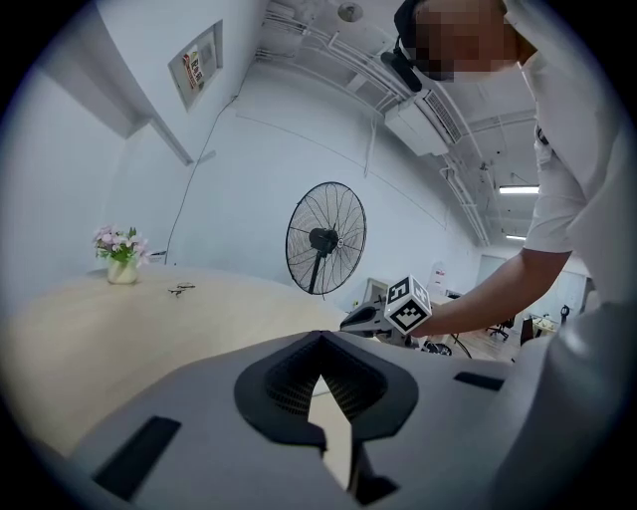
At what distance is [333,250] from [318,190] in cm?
43.6

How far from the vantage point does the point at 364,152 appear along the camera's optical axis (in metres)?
1.759

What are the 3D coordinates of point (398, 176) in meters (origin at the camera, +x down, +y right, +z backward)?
(-1.255, 1.255, -2.060)

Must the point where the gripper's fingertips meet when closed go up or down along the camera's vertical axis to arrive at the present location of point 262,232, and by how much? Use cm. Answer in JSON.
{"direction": "up", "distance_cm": 28.7}

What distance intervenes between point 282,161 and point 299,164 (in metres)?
0.184

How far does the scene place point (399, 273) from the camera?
7.783ft

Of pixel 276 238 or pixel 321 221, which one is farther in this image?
pixel 276 238

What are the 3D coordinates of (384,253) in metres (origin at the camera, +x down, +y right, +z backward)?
(-0.037, 0.980, -2.148)

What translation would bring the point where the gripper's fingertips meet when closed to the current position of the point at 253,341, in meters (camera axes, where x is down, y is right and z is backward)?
(0.141, -0.158, -0.190)

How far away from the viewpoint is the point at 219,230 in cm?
127.2

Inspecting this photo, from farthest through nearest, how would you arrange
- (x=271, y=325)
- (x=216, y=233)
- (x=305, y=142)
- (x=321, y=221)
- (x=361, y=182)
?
(x=361, y=182)
(x=305, y=142)
(x=216, y=233)
(x=321, y=221)
(x=271, y=325)

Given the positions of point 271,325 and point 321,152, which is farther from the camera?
point 321,152

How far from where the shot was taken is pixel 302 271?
1051 millimetres

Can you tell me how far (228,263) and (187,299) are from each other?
109.8cm

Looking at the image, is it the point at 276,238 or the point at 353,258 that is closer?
the point at 353,258

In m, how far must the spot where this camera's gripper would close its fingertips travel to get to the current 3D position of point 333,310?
0.530

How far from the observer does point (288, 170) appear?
4.707 ft

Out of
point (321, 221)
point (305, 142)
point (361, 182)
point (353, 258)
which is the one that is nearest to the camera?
point (321, 221)

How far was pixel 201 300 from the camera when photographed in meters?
0.395

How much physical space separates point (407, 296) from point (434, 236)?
11.131 ft

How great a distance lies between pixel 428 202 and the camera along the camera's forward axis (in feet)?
8.112

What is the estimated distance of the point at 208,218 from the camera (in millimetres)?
1211

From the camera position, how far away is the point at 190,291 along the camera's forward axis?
0.420 meters

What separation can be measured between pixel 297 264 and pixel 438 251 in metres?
3.391

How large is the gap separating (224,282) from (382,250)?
2.047 meters

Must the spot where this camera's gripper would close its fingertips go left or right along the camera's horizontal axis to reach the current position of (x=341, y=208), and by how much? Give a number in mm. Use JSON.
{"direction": "right", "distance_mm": 153}

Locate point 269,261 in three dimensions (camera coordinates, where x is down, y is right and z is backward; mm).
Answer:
(58, -519, -1511)
